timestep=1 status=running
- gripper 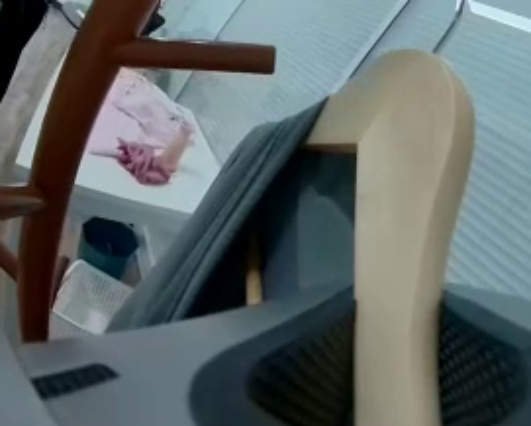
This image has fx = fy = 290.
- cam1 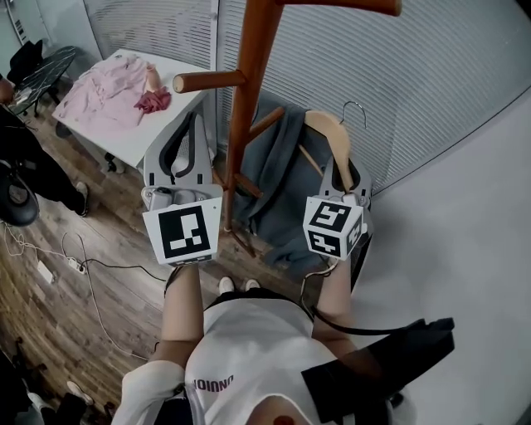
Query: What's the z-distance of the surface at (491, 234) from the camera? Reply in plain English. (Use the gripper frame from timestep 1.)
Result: Estimated at 406 millimetres.
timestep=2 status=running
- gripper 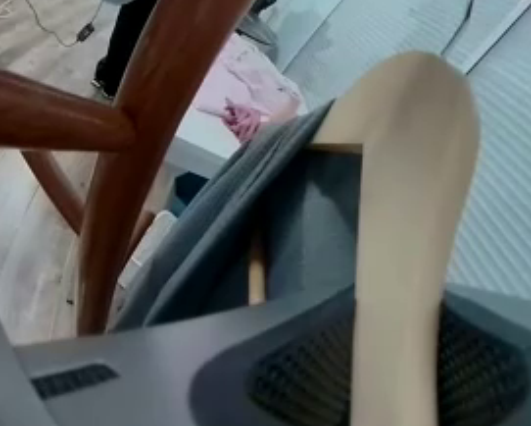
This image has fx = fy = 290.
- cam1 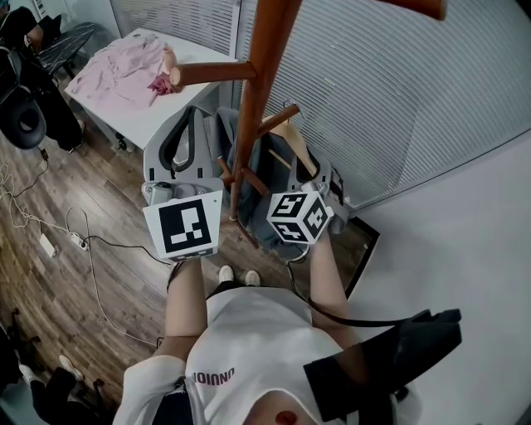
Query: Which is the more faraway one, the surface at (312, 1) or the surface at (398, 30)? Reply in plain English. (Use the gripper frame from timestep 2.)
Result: The surface at (312, 1) is the more distant one.
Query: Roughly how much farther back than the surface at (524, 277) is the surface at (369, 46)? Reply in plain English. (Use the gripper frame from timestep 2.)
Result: 570 millimetres.
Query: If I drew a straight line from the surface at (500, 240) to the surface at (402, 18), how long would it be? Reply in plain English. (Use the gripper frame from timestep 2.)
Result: My estimate is 831 millimetres.
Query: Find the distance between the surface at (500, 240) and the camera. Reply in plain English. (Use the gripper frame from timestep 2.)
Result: The surface at (500, 240) sits about 414 millimetres away.
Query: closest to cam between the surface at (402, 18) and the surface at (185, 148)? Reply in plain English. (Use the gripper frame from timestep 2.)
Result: Going with the surface at (185, 148).
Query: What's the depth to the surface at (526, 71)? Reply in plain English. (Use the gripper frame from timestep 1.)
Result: Estimated at 351 millimetres.
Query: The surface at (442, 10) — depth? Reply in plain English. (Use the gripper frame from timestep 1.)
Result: Approximately 500 millimetres.
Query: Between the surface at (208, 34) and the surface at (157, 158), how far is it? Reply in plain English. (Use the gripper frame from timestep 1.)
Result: Around 1214 millimetres, point to point.
